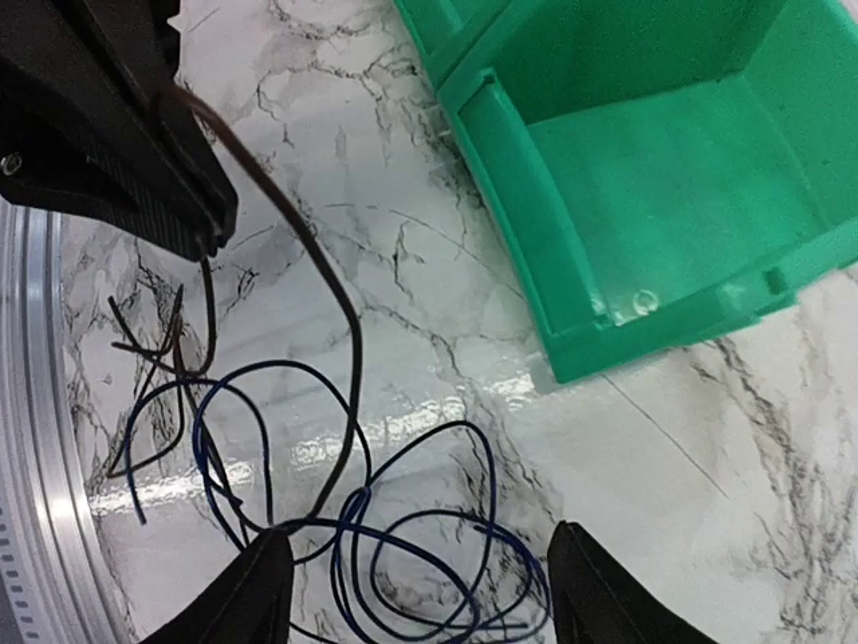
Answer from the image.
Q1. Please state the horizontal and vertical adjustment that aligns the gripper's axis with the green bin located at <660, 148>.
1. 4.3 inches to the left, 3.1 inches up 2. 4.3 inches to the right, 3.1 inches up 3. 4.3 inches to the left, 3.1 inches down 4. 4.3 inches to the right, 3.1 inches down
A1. 2.

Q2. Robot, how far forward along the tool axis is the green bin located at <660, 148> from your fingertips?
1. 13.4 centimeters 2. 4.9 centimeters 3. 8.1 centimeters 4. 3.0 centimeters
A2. 1.

